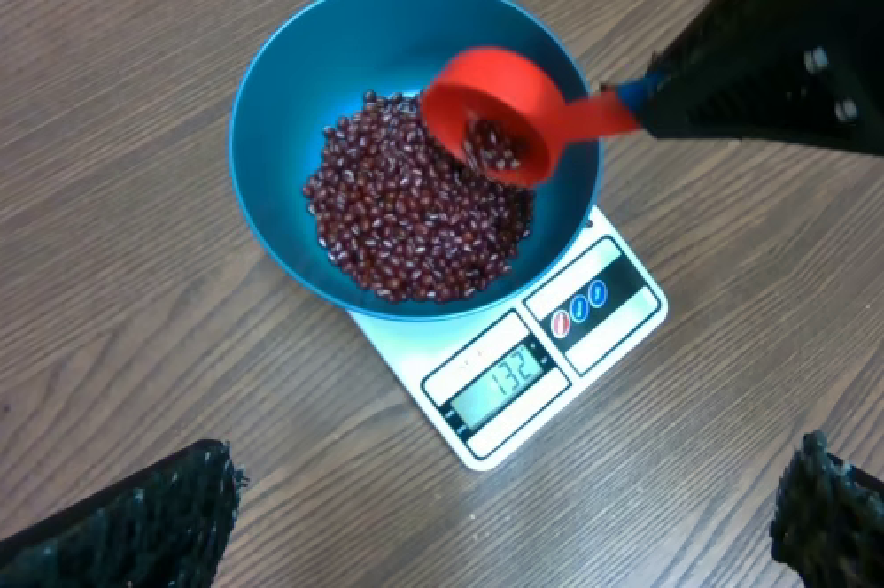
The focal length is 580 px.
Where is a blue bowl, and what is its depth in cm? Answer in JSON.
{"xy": [376, 38], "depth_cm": 29.9}
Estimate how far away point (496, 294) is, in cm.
27.8
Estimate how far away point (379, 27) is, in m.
0.294
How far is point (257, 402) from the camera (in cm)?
32.0
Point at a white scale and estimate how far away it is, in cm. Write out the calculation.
Location: (498, 365)
Opposite edges: (413, 398), (622, 240)
Span in the image = sqrt((622 - 413)^2 + (398 - 240)^2) = 262 px
Real span: about 15.1 cm
Depth = focal length * real span / span in the image = 580 * 15.1 / 262 = 33.4 cm
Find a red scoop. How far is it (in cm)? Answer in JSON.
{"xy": [489, 85], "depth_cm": 22.4}
